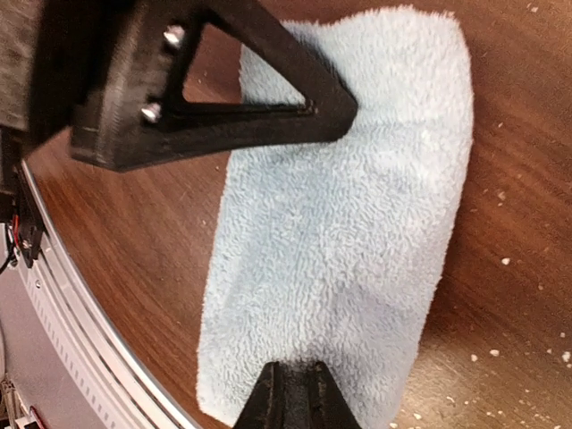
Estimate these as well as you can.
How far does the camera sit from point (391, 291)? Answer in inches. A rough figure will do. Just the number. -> 4
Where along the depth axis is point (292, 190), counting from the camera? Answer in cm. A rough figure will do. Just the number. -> 11
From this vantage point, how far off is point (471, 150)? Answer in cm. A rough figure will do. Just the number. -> 11
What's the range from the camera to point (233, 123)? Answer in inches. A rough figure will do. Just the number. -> 3
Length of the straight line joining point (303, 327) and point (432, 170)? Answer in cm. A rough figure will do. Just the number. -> 6
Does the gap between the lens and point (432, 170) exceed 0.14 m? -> No
